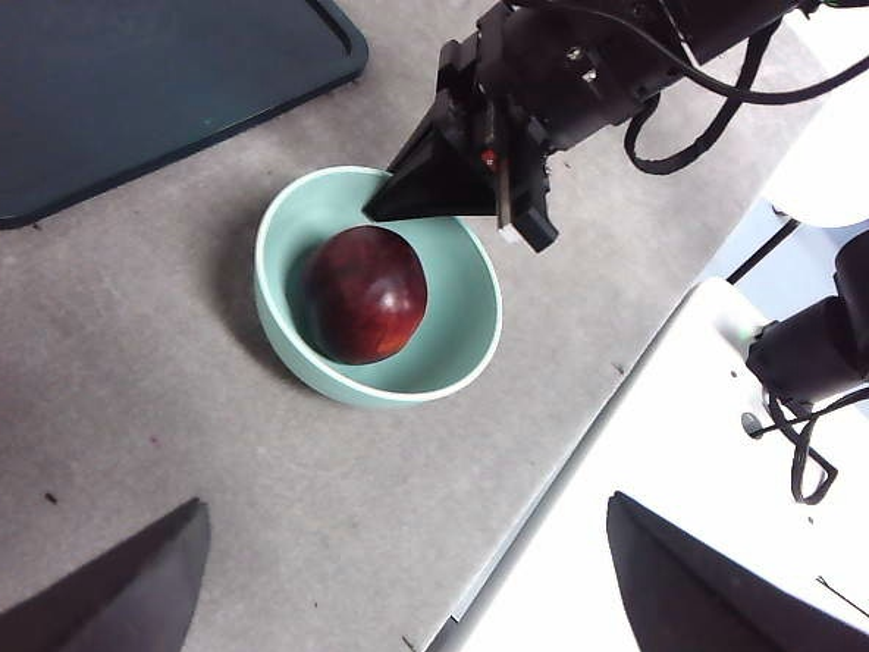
[request] Is the closest approach of the TCP's axis to the plum at x=363, y=294 within 5 cm? (Y/N)
[reply] Y
[request] Could you tell me how far to the left or right the dark tray at x=106, y=103 is from the fingers? No need to be exact.
[reply] left by 15 cm
[request] Approach-axis distance from fingertips to the teal bowl at x=461, y=314, please. No need to be exact.
[reply] about 22 cm
